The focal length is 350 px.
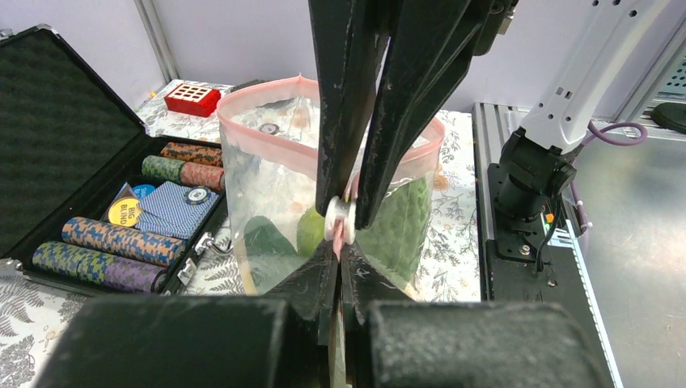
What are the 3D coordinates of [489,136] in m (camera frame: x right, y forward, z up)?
(0.286, 0.683, 0.121)

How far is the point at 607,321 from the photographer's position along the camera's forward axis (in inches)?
16.67

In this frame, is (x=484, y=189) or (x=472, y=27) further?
(x=484, y=189)

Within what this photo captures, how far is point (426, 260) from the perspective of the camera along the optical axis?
0.487 metres

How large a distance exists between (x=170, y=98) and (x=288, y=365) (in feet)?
2.645

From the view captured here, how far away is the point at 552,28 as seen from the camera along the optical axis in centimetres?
63.9

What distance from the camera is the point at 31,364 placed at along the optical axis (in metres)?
0.390

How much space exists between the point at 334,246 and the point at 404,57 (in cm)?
6.5

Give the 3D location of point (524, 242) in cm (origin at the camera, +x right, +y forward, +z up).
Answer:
(25.7, 49.4, -6.5)

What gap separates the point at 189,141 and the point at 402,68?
600 millimetres

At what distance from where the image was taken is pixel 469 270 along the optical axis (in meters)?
0.476

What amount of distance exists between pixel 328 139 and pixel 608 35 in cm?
37.8

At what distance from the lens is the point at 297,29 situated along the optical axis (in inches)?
28.99

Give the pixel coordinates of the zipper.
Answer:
[254, 87]

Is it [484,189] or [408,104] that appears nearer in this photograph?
[408,104]

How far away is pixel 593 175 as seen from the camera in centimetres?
60.4

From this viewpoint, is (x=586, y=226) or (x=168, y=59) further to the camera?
(x=168, y=59)

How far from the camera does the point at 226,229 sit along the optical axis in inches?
20.53
